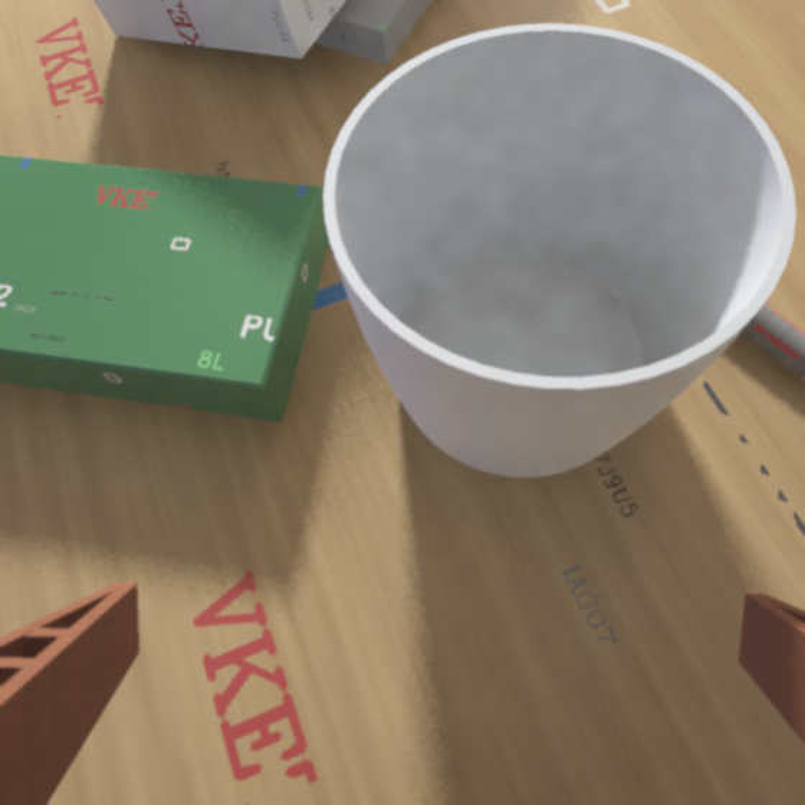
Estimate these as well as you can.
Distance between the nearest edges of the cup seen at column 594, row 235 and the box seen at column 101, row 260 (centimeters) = 2
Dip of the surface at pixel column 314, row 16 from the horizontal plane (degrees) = 79
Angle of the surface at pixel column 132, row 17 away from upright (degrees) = 0
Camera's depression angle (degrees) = 65
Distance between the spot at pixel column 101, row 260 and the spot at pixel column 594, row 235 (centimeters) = 12
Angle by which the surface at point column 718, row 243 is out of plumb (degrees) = 6
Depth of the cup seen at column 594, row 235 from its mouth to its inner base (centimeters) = 6
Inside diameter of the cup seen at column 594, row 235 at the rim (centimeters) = 8
